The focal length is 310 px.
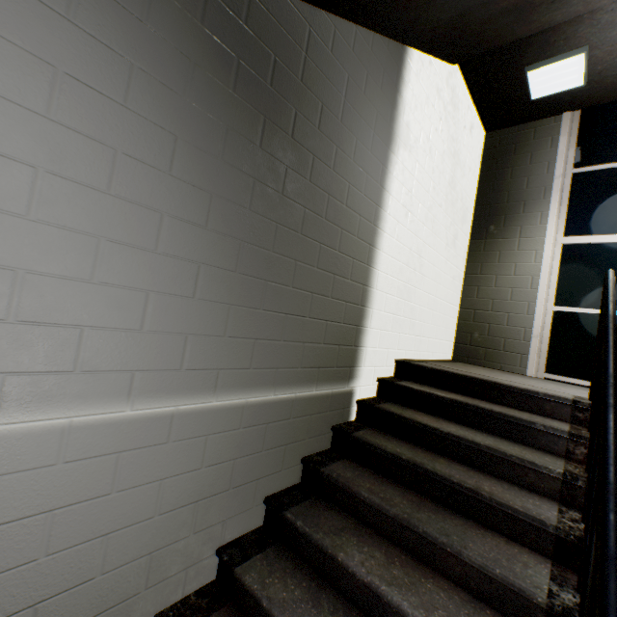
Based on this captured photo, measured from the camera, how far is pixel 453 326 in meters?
4.35

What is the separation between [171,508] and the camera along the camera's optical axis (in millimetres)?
1448

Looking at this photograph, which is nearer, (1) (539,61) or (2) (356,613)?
(2) (356,613)

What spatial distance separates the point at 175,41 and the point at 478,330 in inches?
172

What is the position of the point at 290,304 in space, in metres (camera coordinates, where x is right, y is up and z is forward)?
(-0.11, 0.03, 1.90)

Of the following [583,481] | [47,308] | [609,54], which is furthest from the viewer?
[609,54]

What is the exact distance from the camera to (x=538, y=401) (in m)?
2.30

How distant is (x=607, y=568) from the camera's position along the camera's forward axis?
70 centimetres

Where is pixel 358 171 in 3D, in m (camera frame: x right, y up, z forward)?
(0.37, 1.02, 2.28)

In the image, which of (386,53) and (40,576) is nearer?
(40,576)

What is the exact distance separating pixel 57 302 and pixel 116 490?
794 millimetres

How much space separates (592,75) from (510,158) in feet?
3.48

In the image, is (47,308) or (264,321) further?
(264,321)

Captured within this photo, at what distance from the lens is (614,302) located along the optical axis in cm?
179

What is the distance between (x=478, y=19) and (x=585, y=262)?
297cm

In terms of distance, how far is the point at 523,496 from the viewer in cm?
170

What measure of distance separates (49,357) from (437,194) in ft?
11.9

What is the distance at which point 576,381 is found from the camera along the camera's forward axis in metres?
3.64

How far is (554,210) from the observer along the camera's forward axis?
12.6 ft

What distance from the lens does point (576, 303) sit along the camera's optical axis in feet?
12.3

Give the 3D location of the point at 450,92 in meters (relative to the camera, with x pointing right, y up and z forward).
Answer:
(1.58, 2.40, 3.43)

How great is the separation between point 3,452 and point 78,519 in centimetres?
39

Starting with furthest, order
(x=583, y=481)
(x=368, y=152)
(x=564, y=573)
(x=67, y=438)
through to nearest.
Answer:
(x=368, y=152) → (x=583, y=481) → (x=564, y=573) → (x=67, y=438)
